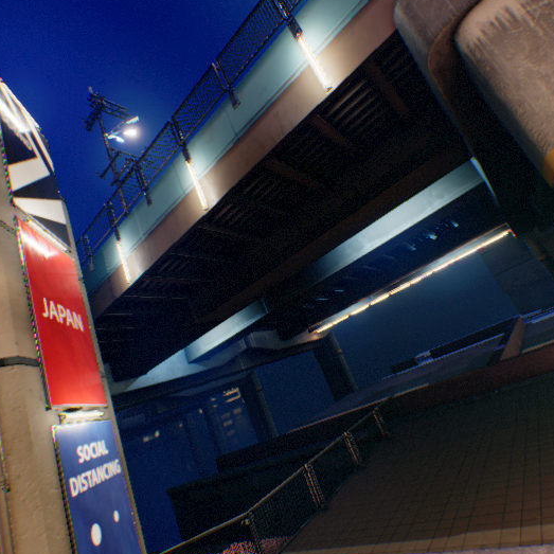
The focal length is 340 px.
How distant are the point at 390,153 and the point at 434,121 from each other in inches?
59.2

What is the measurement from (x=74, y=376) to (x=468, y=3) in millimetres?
10639

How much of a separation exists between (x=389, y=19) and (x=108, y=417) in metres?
11.6

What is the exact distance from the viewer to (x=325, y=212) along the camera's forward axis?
39.8ft

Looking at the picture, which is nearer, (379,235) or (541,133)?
(541,133)

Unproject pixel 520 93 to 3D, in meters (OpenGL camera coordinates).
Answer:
(3.89, 2.93, -5.21)

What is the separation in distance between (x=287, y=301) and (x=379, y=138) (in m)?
11.1

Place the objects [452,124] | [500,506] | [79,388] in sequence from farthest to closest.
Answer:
[452,124] > [79,388] > [500,506]

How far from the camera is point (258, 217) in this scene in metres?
12.7

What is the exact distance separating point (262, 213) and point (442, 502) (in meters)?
9.42

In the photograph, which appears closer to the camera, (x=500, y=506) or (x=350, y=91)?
(x=500, y=506)

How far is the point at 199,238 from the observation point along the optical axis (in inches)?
509

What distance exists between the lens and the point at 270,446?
20198 mm

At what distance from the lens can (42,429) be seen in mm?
6219

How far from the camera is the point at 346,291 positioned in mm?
29715

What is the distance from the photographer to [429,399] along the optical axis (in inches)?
579

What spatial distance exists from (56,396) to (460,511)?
8.06 m

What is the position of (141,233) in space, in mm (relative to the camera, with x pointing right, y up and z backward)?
(-5142, 1669, -13119)

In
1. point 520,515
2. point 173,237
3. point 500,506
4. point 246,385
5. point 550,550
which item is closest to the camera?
point 550,550

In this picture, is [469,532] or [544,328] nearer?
[469,532]

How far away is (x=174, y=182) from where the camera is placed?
468 inches

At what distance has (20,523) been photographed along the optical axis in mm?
5299

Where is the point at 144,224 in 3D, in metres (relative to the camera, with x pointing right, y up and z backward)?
(-4.98, 2.01, -12.99)
